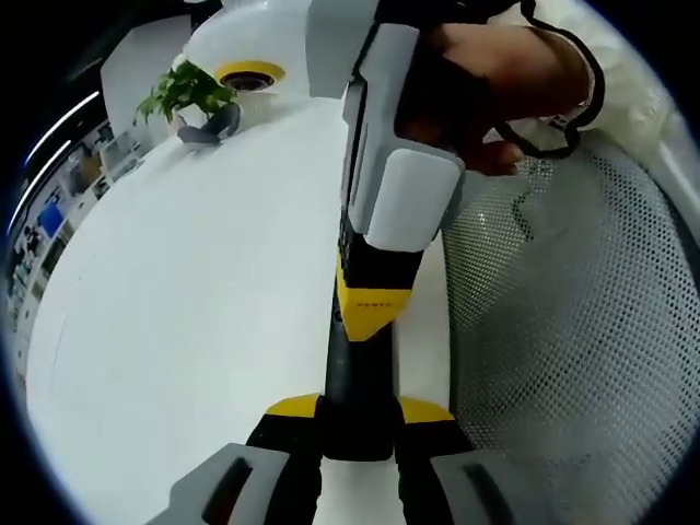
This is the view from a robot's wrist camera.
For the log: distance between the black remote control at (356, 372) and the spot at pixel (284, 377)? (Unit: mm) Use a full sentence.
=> Going straight from the black remote control at (356, 372) to the spot at pixel (284, 377) covers 49 mm.
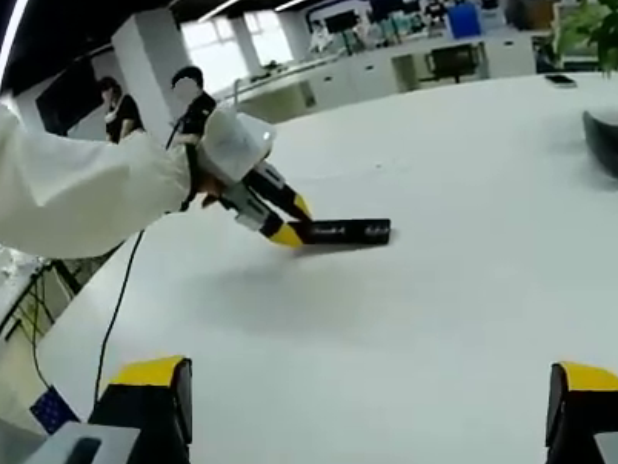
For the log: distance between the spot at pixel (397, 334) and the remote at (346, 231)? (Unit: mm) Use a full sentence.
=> Going straight from the spot at pixel (397, 334) to the remote at (346, 231) covers 166 mm.
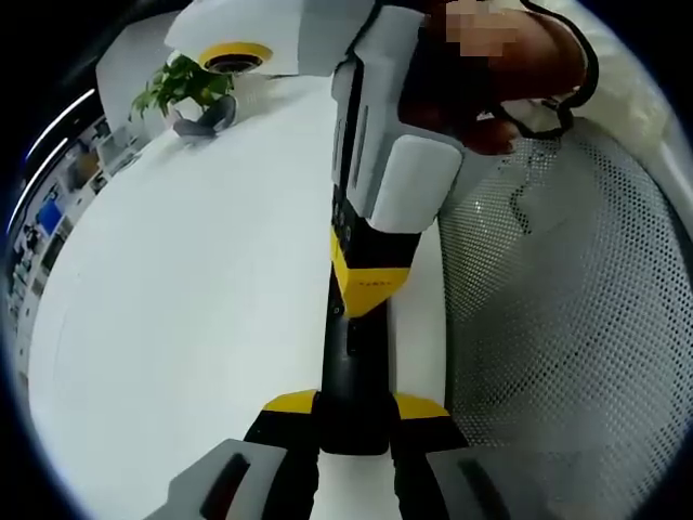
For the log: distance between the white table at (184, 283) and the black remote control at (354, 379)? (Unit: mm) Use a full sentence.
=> Going straight from the white table at (184, 283) to the black remote control at (354, 379) covers 172 mm.
